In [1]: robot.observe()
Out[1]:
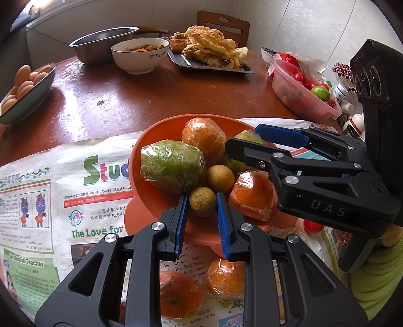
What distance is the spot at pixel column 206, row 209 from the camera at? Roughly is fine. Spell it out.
Eleven centimetres.
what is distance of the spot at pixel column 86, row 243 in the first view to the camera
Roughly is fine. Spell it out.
Nine centimetres.
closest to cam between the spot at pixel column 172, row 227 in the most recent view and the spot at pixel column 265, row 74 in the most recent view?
The spot at pixel column 172, row 227 in the most recent view.
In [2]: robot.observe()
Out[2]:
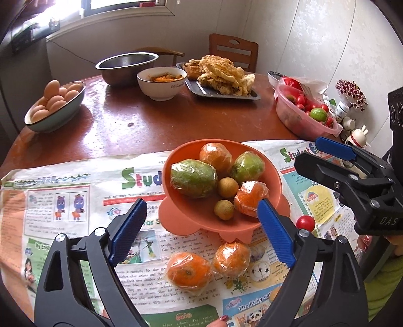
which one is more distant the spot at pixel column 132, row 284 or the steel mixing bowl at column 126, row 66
The steel mixing bowl at column 126, row 66.
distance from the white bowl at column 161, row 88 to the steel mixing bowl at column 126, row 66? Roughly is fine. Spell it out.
Twelve centimetres.
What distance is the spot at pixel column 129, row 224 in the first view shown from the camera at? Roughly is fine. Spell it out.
Nine centimetres.
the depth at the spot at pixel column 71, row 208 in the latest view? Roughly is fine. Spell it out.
Fourteen centimetres.
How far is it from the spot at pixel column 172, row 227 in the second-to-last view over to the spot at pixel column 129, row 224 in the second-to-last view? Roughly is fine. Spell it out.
Four centimetres.
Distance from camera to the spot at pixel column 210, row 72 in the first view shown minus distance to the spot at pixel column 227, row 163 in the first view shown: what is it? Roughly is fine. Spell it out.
Fifteen centimetres.
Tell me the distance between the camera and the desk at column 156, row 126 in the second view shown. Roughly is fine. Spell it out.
Twenty-seven centimetres.
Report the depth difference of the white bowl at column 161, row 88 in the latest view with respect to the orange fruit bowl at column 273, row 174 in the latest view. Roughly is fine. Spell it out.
Eight centimetres.
